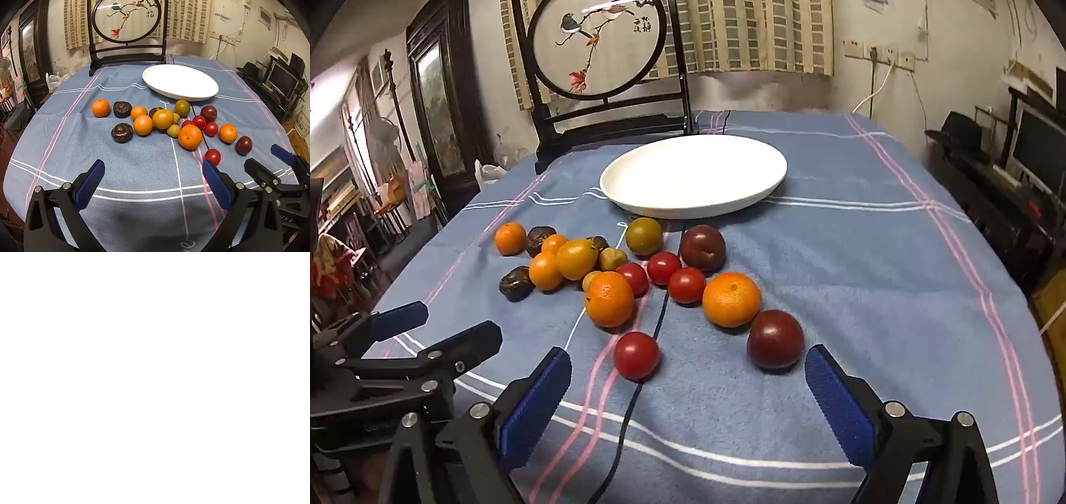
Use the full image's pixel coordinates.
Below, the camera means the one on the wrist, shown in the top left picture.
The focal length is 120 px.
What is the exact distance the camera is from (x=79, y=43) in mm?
809

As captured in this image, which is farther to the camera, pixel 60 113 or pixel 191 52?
pixel 191 52

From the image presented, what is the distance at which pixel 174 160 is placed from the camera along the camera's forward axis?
0.647ft

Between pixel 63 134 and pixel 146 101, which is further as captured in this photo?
pixel 146 101

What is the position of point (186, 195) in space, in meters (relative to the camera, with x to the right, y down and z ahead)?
(0.050, 0.102, 0.154)

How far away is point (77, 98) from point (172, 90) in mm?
306

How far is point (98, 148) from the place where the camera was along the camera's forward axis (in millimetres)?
207

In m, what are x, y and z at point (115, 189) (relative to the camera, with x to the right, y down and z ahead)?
(-0.059, 0.096, 0.159)

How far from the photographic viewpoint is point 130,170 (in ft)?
0.604

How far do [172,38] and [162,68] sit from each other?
30.10 inches

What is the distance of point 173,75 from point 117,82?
0.689ft

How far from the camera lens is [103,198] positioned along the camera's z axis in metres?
0.147

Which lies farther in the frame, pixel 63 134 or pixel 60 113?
pixel 60 113

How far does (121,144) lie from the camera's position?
219 millimetres

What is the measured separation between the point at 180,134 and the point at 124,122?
124 mm

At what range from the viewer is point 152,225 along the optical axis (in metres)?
0.124

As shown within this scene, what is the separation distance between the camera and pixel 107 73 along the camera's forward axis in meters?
0.449
